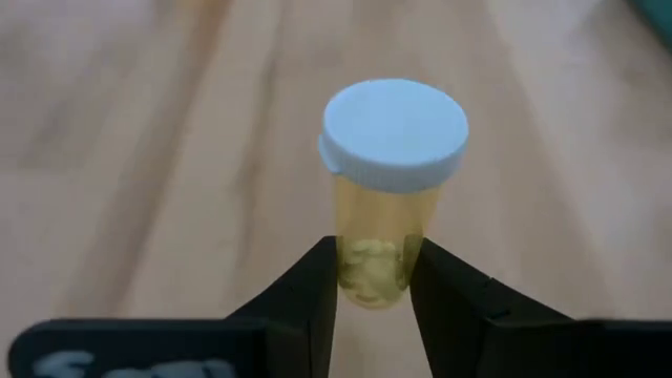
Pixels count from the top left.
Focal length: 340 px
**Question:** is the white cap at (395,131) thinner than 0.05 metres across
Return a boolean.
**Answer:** True

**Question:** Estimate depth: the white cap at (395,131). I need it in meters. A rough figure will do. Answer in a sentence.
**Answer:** The white cap at (395,131) sits 0.06 metres from the camera.

